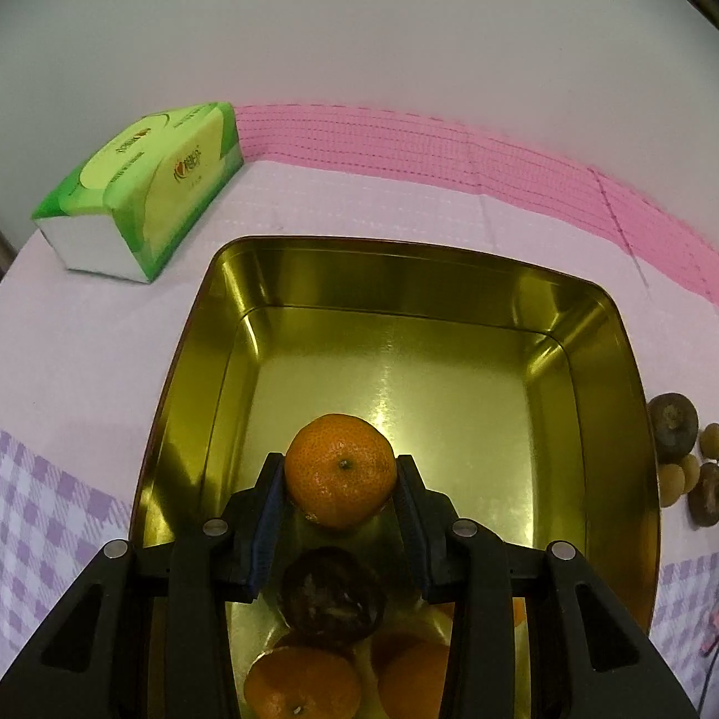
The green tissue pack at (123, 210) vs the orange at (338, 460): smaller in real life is the orange.
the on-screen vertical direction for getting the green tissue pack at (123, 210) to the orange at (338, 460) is down
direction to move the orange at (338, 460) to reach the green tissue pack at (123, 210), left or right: left
